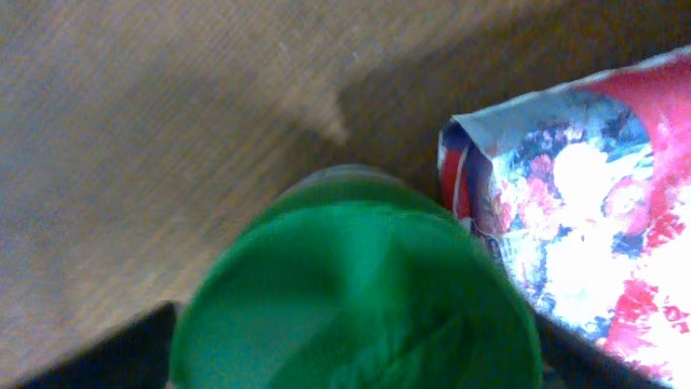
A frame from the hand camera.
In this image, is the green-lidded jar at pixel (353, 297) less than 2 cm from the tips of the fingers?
nope
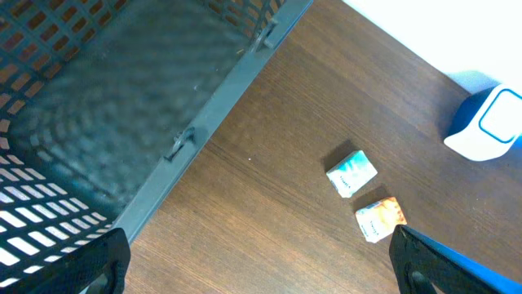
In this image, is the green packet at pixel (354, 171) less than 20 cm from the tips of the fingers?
nope
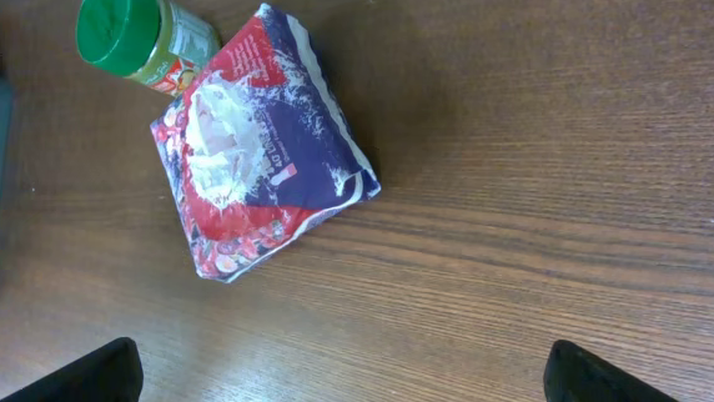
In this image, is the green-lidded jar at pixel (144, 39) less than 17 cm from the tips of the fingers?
nope
